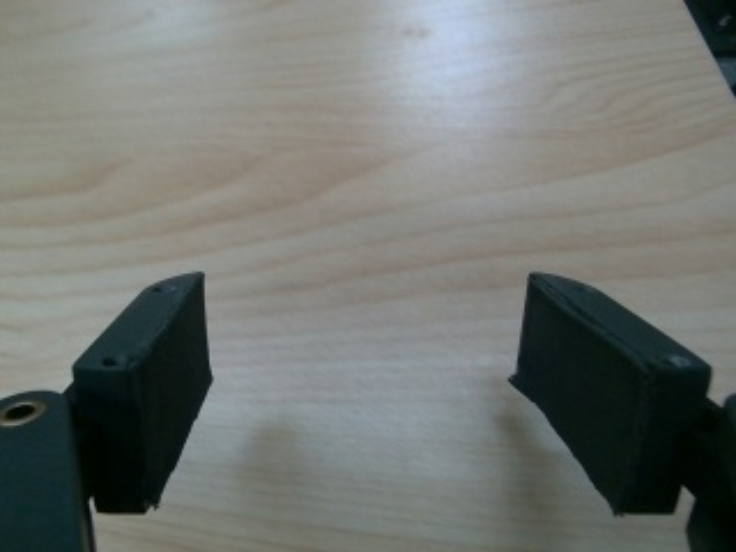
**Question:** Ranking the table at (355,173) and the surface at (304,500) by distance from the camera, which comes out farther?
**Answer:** table at (355,173)

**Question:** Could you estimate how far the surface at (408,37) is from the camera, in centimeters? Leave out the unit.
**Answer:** 19.3

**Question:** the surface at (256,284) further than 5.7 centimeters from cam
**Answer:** Yes.

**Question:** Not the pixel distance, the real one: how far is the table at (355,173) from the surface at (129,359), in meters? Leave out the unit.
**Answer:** 0.106

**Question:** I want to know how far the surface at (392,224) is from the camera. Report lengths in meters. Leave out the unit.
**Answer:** 0.147

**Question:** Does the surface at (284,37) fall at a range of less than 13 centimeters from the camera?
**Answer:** No.

